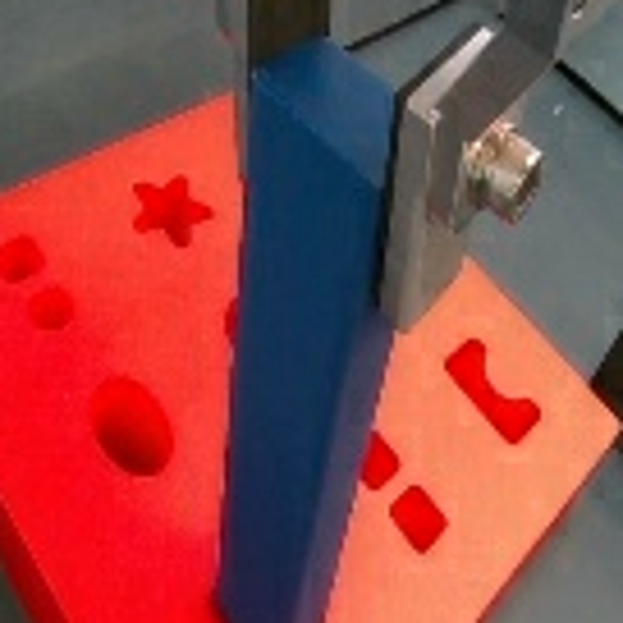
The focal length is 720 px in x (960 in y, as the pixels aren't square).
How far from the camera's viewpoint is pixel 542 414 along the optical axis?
0.317m

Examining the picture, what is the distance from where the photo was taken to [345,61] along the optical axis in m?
0.142

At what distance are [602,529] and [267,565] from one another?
0.225 meters

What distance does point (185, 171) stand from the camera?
1.141 ft

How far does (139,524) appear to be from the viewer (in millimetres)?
245

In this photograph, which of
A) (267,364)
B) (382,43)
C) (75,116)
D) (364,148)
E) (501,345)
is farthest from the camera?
(382,43)

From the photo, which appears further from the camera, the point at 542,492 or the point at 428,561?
the point at 542,492

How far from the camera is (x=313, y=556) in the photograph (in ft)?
0.608

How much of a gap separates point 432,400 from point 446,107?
20.4 centimetres

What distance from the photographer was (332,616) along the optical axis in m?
0.243

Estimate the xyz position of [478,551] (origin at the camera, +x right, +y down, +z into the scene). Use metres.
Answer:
(0.064, 0.069, 0.271)

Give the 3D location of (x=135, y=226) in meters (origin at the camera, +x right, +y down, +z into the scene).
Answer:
(-0.080, -0.029, 0.325)

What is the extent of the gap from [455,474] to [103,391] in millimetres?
142

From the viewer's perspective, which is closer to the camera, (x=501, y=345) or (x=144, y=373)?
(x=144, y=373)

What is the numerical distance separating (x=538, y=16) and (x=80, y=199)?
0.254m

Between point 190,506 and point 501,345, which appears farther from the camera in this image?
point 501,345

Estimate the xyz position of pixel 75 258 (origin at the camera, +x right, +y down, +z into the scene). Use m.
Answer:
(-0.100, -0.017, 0.302)

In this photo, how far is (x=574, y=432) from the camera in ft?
1.035

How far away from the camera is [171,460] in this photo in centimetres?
26.2

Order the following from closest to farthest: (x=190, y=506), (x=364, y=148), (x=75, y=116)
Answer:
1. (x=364, y=148)
2. (x=190, y=506)
3. (x=75, y=116)

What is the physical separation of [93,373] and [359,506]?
0.109 m

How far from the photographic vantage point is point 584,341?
0.426m

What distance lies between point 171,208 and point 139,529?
0.139m
